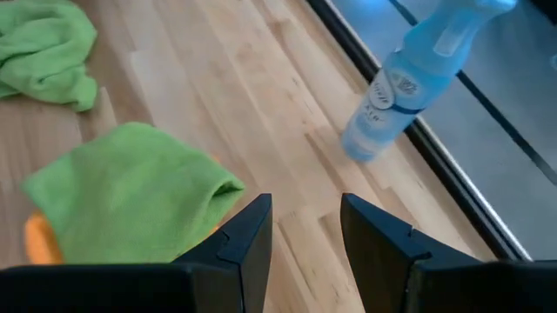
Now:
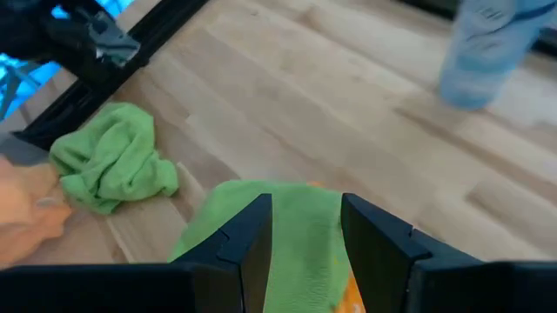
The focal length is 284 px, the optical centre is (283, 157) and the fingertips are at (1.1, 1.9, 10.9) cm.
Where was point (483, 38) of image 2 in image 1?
[374, 111]
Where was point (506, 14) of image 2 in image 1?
[389, 101]
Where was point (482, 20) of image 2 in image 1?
[375, 98]
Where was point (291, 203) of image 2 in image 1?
[187, 163]
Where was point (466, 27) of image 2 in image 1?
[367, 97]
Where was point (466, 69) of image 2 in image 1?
[359, 128]
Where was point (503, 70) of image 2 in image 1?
[381, 141]
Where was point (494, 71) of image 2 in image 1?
[375, 138]
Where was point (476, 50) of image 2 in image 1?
[369, 117]
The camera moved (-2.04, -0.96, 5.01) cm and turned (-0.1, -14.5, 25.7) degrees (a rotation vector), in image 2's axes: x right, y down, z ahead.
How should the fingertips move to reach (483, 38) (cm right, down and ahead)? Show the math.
Match in image 1: (374, 111)
Lens distortion: small
With the camera's turn undone = (374, 111) rotated by (0.1, 14.5, -25.7) degrees = (425, 49)
Shift in x = 425 - 483 = -58 px
Pixels from centre = 425 - 283 = 142 px
Depth = (focal length * move right - pixels from centre * move ahead) / shift = (284 * (-2.04) - 142 * 5.01) / (-58) = (-579.36 - 711.42) / (-58) = -1290.78 / (-58) = 22.3 cm
Right of the camera ~ 15.9 cm
Down from the camera ~ -9.4 cm
Offset = (right, down, depth) - fingertips = (15.9, -9.4, 22.3) - (1.1, 1.9, 10.9) = (14.8, -11.3, 11.4) cm
Between the fingers? no
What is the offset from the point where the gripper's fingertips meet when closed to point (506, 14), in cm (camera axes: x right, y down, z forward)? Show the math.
Match in image 1: (389, 101)
Lens distortion: small
With the camera's turn undone = (389, 101) rotated by (0.1, 14.5, -25.7) degrees = (437, 31)
Shift in x = 437 - 506 = -69 px
Pixels from centre = 437 - 283 = 154 px
Depth = (focal length * move right - pixels from centre * move ahead) / shift = (284 * (-2.04) - 154 * 5.01) / (-69) = (-579.36 - 771.54) / (-69) = -1350.9 / (-69) = 19.6 cm
Right of the camera ~ 15.6 cm
Down from the camera ~ -10.0 cm
Offset = (right, down, depth) - fingertips = (15.6, -10.0, 19.6) - (1.1, 1.9, 10.9) = (14.5, -11.9, 8.7) cm
Between the fingers? no
